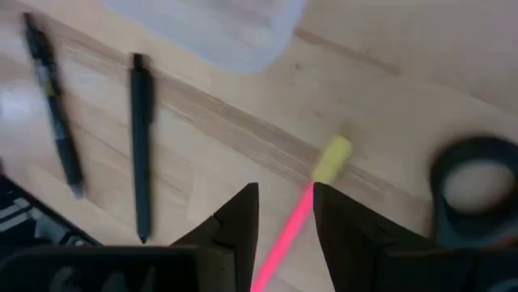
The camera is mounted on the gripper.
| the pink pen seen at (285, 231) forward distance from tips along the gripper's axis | 2.8 cm |
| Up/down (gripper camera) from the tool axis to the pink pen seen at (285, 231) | down |
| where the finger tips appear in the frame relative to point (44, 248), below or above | above |
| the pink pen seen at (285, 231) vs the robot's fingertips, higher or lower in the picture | lower |
